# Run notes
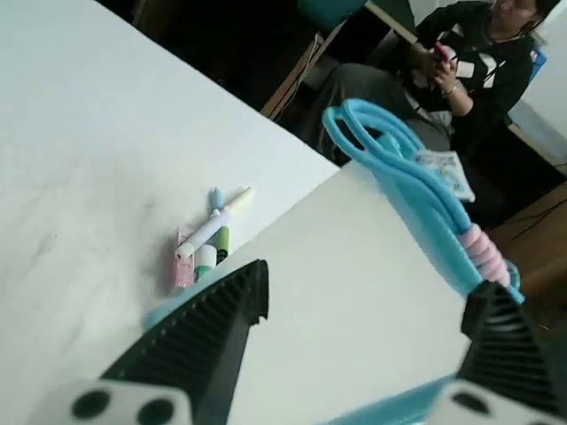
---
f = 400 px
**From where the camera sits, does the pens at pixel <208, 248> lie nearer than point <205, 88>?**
Yes.

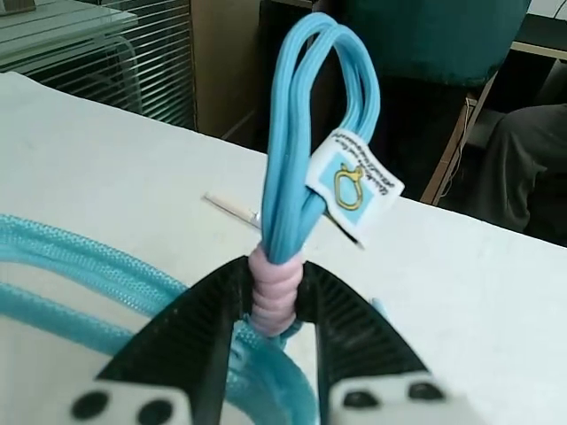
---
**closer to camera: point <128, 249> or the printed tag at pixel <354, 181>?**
The printed tag at pixel <354, 181>.

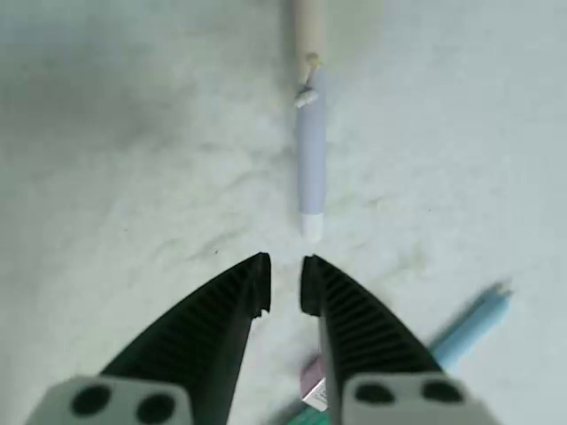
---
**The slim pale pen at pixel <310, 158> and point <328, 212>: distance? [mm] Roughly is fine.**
About 30 mm.

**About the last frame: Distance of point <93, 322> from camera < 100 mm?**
No.

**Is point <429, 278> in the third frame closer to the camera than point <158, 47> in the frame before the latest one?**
Yes.

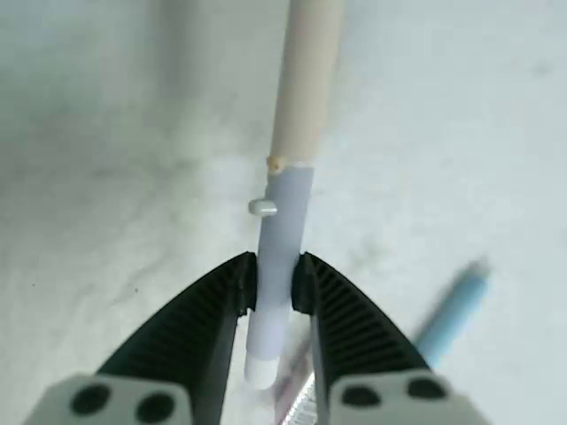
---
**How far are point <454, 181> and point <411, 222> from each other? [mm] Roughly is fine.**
About 25 mm.

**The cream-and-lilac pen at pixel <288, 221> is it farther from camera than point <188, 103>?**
No.

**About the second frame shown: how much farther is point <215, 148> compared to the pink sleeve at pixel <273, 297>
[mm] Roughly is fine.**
About 357 mm.

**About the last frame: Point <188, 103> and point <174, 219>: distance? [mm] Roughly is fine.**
About 48 mm.

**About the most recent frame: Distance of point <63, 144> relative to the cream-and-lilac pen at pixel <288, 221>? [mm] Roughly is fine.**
About 98 mm.

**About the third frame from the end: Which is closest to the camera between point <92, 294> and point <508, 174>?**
Point <92, 294>.

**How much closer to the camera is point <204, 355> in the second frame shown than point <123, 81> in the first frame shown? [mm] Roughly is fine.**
330 mm.

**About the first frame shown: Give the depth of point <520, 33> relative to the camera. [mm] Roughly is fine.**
About 1328 mm.

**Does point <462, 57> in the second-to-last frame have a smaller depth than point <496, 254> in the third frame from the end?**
Yes.

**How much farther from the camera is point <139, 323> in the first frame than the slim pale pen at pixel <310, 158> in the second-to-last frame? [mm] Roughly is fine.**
103 mm.

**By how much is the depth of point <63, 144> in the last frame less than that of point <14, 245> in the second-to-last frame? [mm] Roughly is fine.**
41 mm.

